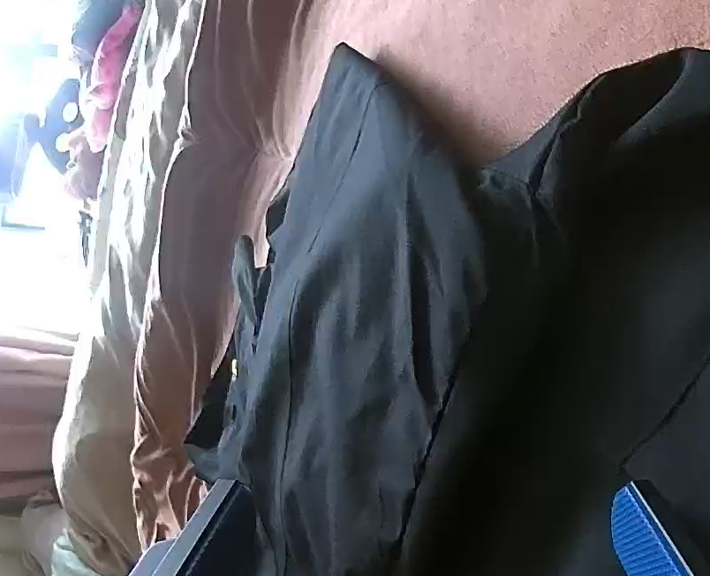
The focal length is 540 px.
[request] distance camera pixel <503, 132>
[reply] 19.8 centimetres
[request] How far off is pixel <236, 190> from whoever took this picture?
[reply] 56.3 centimetres
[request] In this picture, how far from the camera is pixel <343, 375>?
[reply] 21.6 centimetres
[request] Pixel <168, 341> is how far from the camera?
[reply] 65.7 centimetres
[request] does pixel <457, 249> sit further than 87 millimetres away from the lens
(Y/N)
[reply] Y
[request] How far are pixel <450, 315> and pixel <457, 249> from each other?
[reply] 2.0 centimetres
